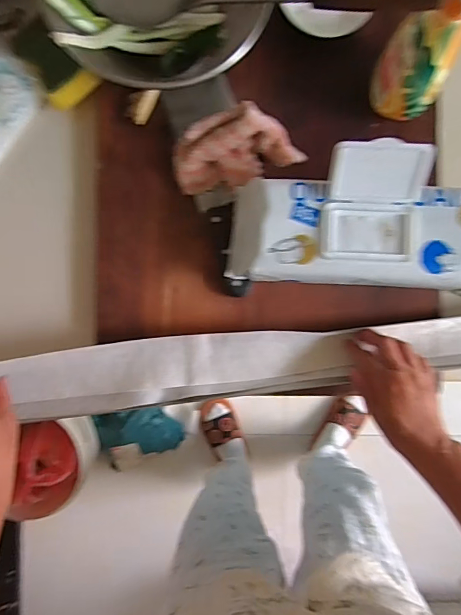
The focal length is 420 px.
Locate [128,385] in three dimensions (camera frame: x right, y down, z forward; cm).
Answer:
(-12.0, 9.2, 48.9)

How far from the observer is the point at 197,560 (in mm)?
597

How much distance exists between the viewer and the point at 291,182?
1.558 ft

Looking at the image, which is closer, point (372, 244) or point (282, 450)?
point (372, 244)

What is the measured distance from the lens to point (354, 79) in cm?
55.7

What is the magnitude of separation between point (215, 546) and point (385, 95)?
2.122ft

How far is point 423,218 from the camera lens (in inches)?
18.51

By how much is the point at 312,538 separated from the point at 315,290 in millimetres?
368

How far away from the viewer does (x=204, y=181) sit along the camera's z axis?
528 millimetres

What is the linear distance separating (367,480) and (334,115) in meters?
0.660

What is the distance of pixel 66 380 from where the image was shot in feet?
1.566

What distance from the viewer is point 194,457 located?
1.263 meters

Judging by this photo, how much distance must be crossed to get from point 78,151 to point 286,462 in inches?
42.17

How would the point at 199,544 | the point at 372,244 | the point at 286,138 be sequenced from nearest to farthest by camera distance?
the point at 372,244 < the point at 286,138 < the point at 199,544

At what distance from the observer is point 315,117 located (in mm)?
573

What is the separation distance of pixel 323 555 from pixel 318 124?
1.829ft

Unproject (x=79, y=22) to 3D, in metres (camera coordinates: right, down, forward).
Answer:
(-0.166, -0.311, 0.479)

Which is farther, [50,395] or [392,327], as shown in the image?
[392,327]

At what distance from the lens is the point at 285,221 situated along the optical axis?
0.470m

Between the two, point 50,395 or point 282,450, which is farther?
point 282,450

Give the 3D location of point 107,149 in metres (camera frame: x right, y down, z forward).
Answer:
(-0.154, -0.197, 0.539)

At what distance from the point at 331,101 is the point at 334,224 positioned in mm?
203

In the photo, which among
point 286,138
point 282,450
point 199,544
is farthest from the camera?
point 282,450
